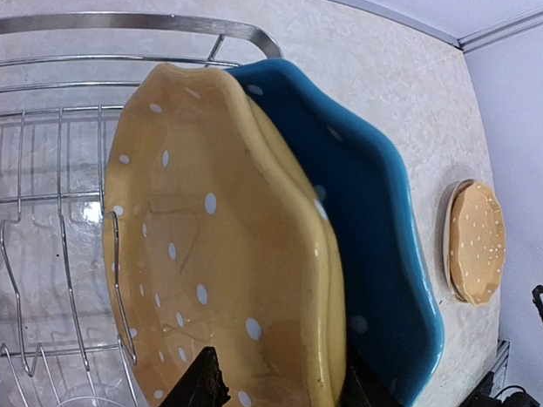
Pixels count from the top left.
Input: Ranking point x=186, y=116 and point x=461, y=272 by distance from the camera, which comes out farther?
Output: point x=461, y=272
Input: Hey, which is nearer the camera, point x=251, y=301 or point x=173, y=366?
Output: point x=251, y=301
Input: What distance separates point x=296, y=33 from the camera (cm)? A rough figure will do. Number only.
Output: 31
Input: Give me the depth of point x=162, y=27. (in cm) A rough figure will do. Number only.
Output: 14
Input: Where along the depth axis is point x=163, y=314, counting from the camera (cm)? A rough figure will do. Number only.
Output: 15
